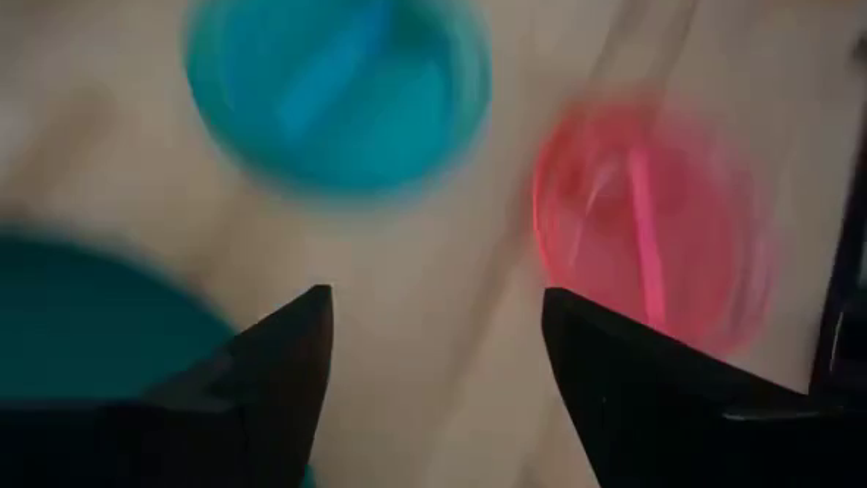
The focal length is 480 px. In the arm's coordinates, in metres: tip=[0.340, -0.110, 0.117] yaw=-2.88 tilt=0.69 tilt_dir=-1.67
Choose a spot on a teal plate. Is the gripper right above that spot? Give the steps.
Teal plate: at (340, 69)
Going straight down, the gripper lands at: (353, 342)
Gap right in the image ≈ -0.013 m
Gap up in the image ≈ 0.138 m
Image right, in the arm's axes = (cos(yaw), sin(yaw)) = (cos(-2.88), sin(-2.88)) = (-0.966, -0.259)
Image up, in the arm's axes = (-sin(yaw), cos(yaw)) = (0.259, -0.966)
Move = gap right × image right + gap up × image up = -0.013 × (-0.966, -0.259) + 0.138 × (0.259, -0.966) = (0.048, -0.130) m
Target = tip + move = (0.340, -0.110) + (0.048, -0.130) = (0.388, -0.240) m
Distance to move = √(0.048² + (-0.130)²) = 0.139 m
Lined up (within 0.02 m)? 0.139 ≥ 0.02, so no
